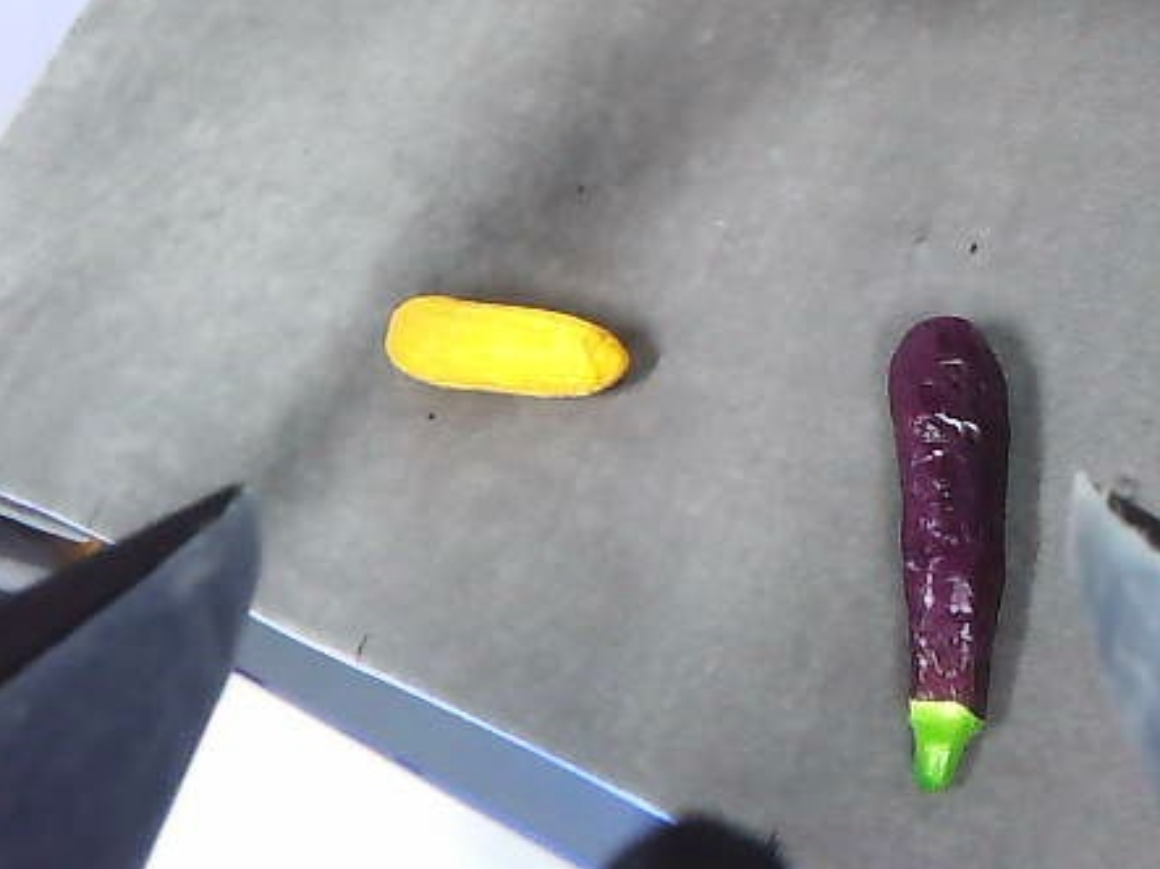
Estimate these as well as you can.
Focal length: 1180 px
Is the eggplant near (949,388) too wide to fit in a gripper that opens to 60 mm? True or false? False
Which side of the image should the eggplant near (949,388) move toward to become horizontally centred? left
